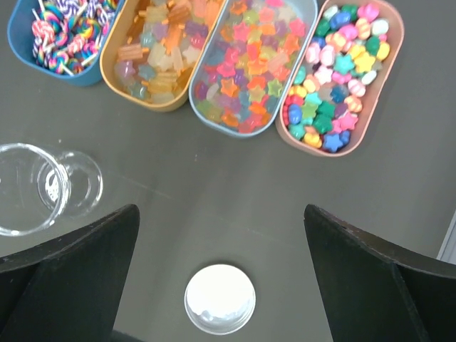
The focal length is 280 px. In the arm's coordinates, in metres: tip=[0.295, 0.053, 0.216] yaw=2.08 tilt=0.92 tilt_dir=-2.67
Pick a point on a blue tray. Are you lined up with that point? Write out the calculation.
Blue tray: at (21, 37)
Going straight down, the gripper lands at: (214, 196)
Offset right in the picture: about -0.223 m
Offset up in the picture: about 0.179 m
Picture right, in the arm's axes = (cos(yaw), sin(yaw)) = (cos(2.08), sin(2.08)) = (-0.487, 0.873)
Picture up, in the arm's axes = (-sin(yaw), cos(yaw)) = (-0.873, -0.487)
Move = offset right * picture right + offset up * picture up = -0.223 * (-0.487, 0.873) + 0.179 * (-0.873, -0.487) = (-0.048, -0.282) m
Goal = tip + move = (0.295, 0.053) + (-0.048, -0.282) = (0.247, -0.229) m
Length of the move = sqrt((-0.048)^2 + (-0.282)^2) = 0.286 m
Lined up (within 0.02 m)? 0.286 >= 0.02, so no
